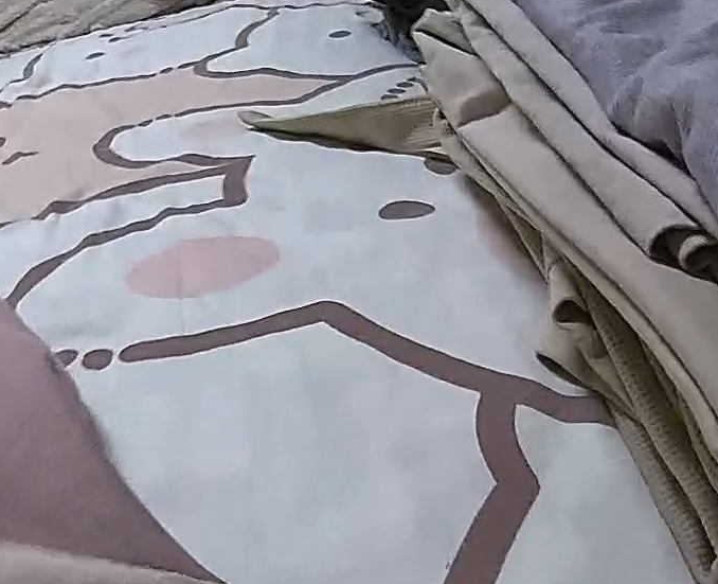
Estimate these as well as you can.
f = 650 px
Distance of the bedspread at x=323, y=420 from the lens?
The bedspread at x=323, y=420 sits about 18.8 cm away.
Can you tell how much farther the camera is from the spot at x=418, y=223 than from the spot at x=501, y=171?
Roughly 7.0 cm farther from the camera.
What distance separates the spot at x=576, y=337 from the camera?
The depth is 18.8 cm.
